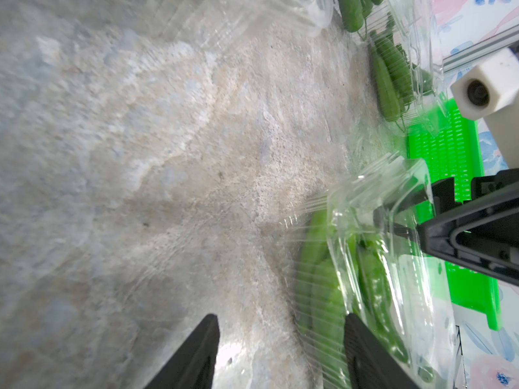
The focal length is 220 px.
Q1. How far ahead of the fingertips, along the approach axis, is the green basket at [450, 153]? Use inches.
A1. 11.0 inches

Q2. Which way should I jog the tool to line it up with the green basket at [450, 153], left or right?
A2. right

